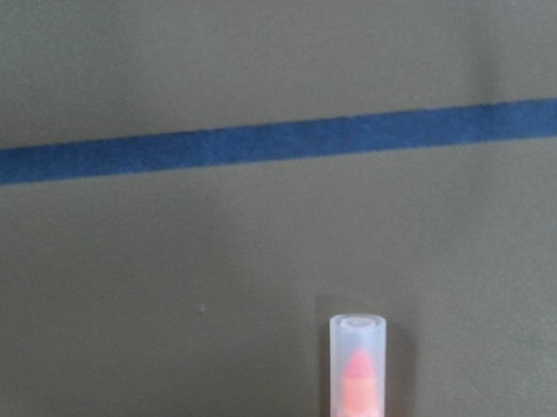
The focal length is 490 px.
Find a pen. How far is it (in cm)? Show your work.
Pixel: (356, 335)
Edge pixels: (331, 410), (383, 410)
Size in the image = 383 - 331 = 52 px
Actual size: about 1.5 cm
Depth = focal length * actual size / size in the image = 490 * 1.5 / 52 = 14.1 cm
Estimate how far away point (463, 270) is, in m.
0.142
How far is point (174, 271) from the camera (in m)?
0.144
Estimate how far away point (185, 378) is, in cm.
14.9
